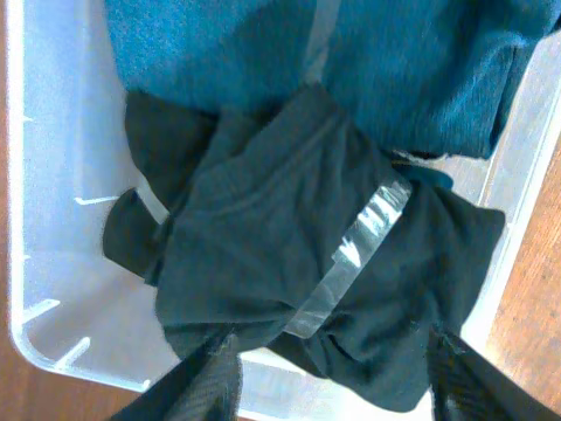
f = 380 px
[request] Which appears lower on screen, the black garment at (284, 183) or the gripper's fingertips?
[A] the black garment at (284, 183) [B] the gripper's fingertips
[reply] [B]
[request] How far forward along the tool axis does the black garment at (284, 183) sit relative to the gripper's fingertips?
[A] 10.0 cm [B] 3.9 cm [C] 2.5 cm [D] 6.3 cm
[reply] [A]
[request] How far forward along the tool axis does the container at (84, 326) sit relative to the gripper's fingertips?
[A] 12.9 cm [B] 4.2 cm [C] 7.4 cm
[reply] [A]
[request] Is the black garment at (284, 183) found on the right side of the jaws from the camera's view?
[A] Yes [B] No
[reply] [B]
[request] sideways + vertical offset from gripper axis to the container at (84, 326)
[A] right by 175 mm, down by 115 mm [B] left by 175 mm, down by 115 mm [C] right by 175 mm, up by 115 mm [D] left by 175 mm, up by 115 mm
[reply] [B]
